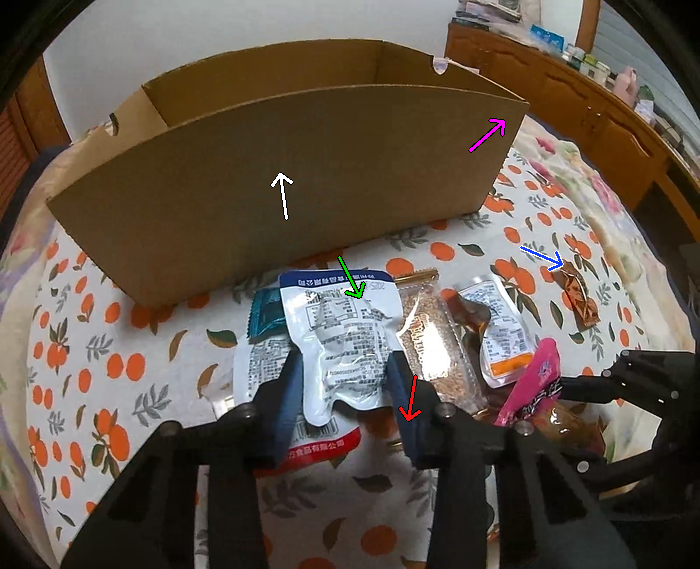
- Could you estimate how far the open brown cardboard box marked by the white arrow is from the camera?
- 12.1 centimeters
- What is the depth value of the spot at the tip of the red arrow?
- 8.0 centimeters
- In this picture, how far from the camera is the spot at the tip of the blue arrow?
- 21.3 centimeters
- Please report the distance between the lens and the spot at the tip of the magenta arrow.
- 13.8 centimeters
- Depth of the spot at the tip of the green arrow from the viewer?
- 14.6 centimeters
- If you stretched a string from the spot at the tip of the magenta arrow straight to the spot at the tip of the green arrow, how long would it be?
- 16.0 centimeters
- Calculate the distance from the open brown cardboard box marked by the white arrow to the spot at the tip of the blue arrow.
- 27.3 centimeters
